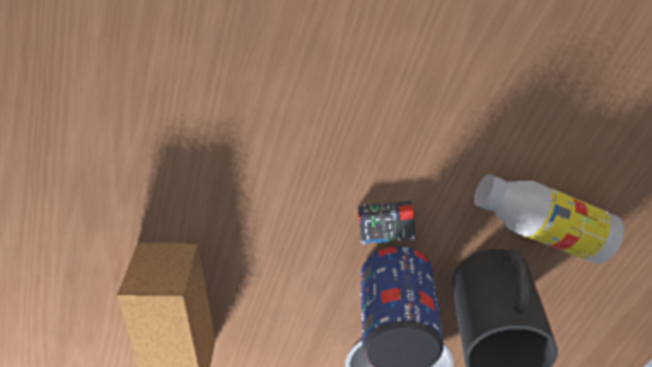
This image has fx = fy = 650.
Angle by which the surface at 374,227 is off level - 0°
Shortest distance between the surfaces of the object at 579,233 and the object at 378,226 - 5.6 cm
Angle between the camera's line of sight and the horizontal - 55°
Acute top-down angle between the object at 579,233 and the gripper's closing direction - 24°
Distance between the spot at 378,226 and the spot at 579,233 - 18.0 cm
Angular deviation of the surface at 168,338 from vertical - 90°
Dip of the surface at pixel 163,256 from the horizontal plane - 90°
